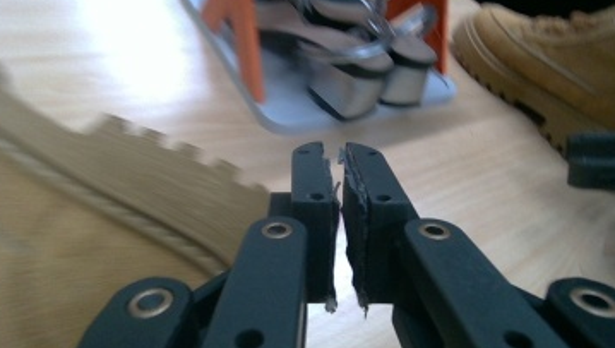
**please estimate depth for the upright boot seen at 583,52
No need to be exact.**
Roughly 37 cm.

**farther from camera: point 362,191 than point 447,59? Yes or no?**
no

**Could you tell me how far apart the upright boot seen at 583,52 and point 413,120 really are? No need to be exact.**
About 18 cm.

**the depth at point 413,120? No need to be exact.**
Roughly 38 cm.

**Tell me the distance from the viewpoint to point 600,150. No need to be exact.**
The depth is 32 cm.

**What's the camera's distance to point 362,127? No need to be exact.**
35 cm from the camera.

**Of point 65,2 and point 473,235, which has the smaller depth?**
Point 473,235 is nearer the lens.

